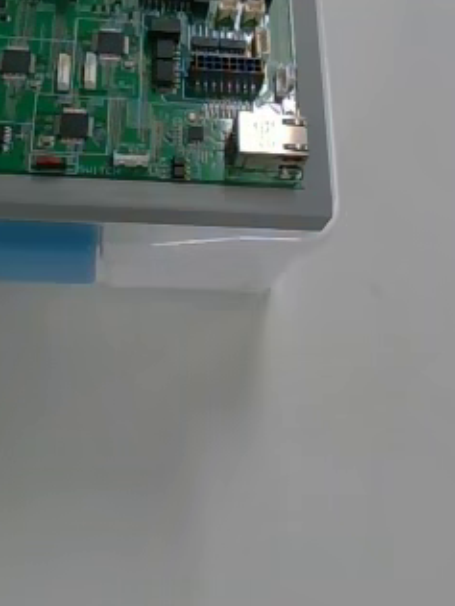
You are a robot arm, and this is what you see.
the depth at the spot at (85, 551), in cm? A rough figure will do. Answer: 36
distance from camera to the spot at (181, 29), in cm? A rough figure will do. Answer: 28
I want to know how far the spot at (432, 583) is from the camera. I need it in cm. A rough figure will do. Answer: 37
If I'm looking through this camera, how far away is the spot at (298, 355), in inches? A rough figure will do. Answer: 16
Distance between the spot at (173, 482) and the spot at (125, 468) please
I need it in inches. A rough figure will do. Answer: 1
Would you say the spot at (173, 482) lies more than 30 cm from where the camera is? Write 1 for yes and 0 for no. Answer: 1
